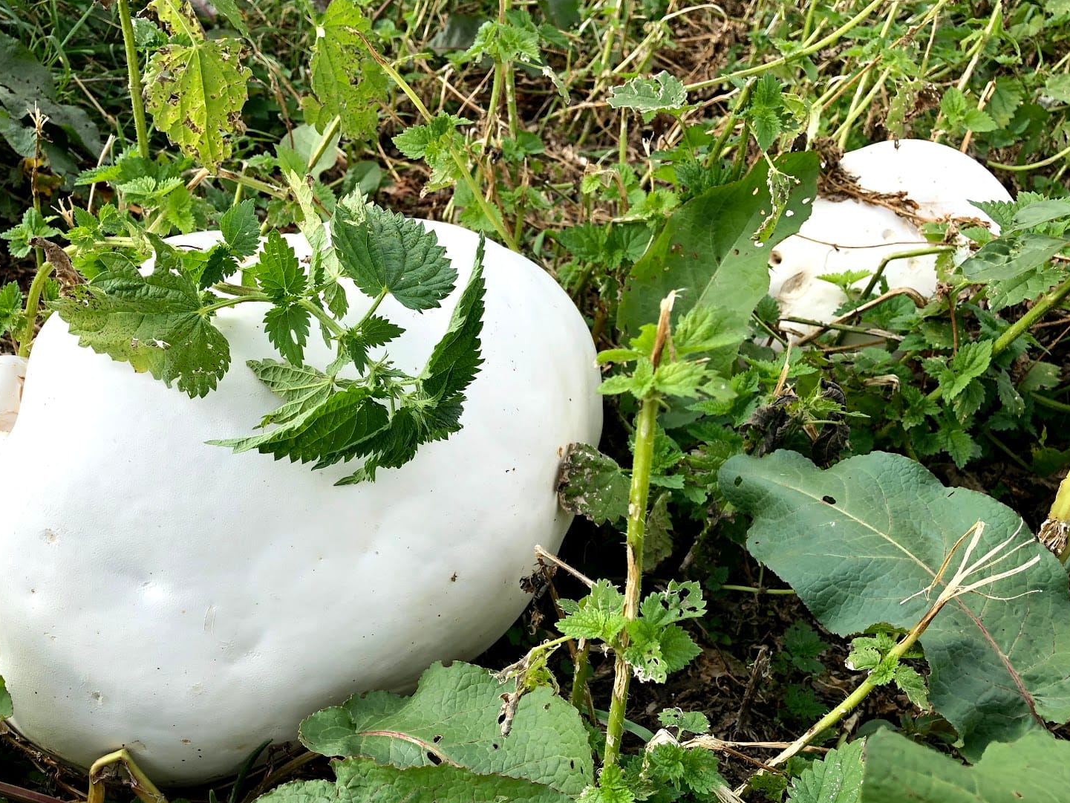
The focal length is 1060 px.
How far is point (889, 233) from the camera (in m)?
0.700
